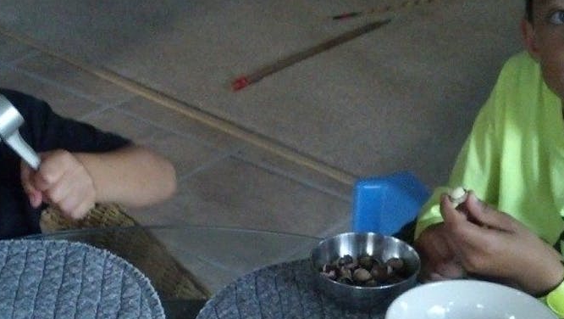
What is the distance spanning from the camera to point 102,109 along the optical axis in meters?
2.95

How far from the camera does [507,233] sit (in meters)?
1.08

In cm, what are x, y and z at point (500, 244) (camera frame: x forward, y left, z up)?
(107, -21, -8)

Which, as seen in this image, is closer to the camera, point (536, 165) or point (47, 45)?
point (536, 165)

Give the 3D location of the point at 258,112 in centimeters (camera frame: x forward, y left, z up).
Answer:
(296, 6, 12)

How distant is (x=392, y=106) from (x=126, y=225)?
169cm

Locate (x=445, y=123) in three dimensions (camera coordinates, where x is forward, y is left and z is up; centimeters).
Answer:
(291, -42, 9)

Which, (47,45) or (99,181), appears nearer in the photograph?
(99,181)

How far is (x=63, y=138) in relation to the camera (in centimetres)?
137

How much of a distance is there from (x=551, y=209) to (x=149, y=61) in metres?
2.06

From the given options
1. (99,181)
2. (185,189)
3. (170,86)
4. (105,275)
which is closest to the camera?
(105,275)

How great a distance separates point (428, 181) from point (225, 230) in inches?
55.8

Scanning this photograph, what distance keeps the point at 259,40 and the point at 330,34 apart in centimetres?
22

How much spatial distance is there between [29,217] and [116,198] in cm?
14

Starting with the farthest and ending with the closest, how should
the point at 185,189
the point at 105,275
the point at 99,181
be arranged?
the point at 185,189
the point at 99,181
the point at 105,275

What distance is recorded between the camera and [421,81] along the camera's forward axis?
3.14m

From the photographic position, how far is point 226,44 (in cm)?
335

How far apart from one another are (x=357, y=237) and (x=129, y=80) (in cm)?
208

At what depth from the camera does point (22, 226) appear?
138 cm

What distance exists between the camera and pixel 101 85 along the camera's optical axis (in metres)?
3.08

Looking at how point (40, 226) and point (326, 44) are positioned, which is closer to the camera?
point (40, 226)

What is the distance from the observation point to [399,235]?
4.62 feet

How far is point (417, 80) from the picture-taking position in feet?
10.3
